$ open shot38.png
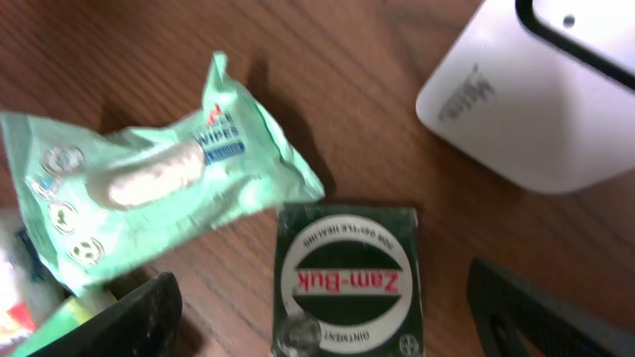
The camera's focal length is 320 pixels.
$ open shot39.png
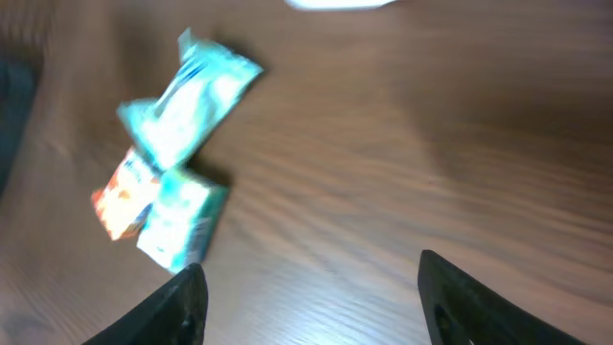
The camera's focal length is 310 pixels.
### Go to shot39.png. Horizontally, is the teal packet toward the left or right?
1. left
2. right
1. left

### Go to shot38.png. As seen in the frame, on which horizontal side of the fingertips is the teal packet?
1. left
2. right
1. left

